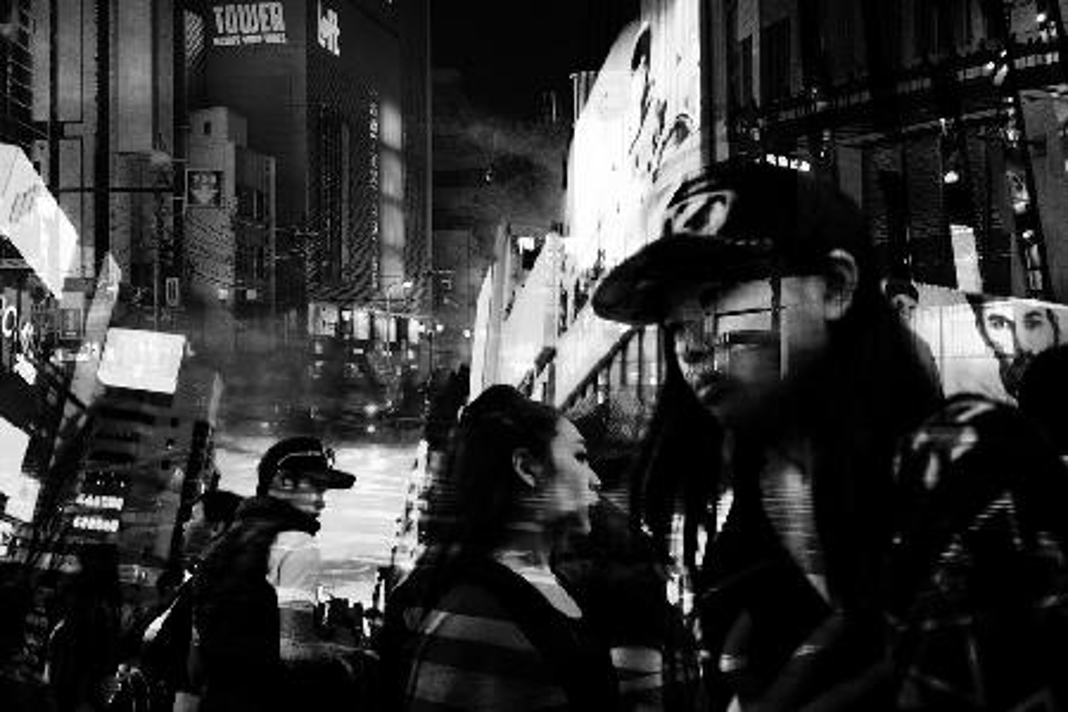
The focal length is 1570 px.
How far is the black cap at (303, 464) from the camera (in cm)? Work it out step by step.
Endpoints: (256, 484), (356, 478)
Actual size ≈ 27.5 cm
Size in pixels = sqrt((356 - 256)^2 + (484 - 478)^2) = 100 px
Distance = focal length * actual size / size in pixels = 1570 * 27.5 / 100 = 431.8 cm
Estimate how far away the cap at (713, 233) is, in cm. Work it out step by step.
Endpoints: (590, 298), (865, 224)
Actual size ≈ 25.8 cm
Size in pixels = sqrt((865 - 590)^2 + (298 - 224)^2) = 285 px
Distance = focal length * actual size / size in pixels = 1570 * 25.8 / 285 = 142.1 cm
